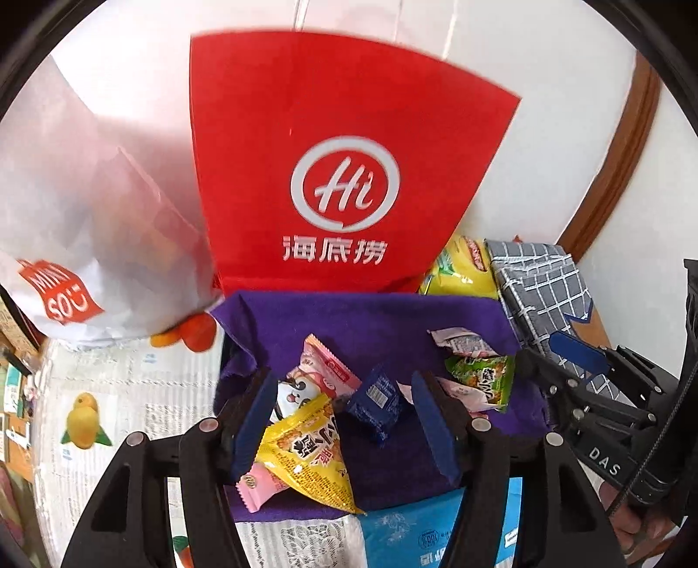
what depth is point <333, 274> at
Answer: I'd estimate 10.4 inches.
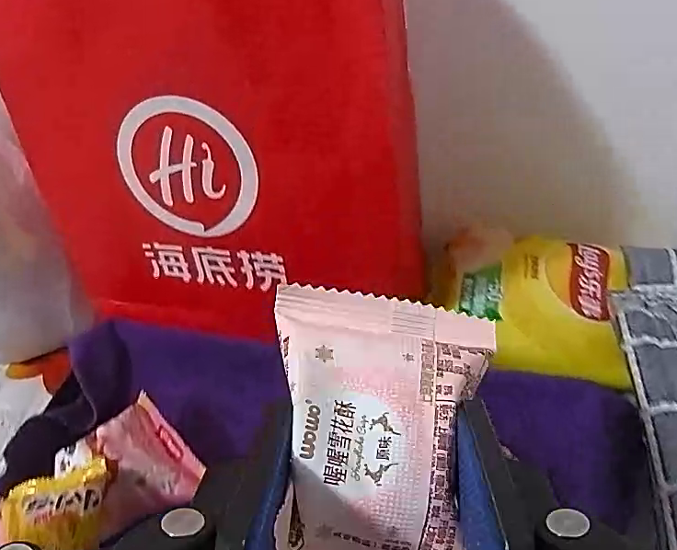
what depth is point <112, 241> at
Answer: I'd estimate 13.1 inches.
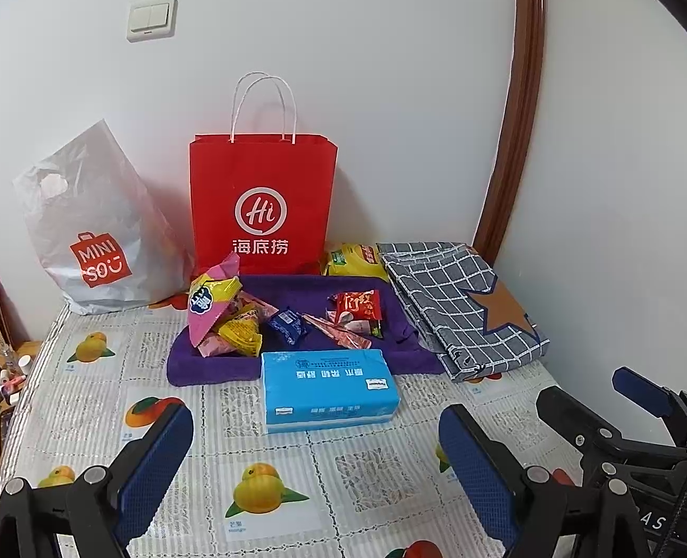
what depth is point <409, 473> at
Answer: I'd estimate 12.4 inches.
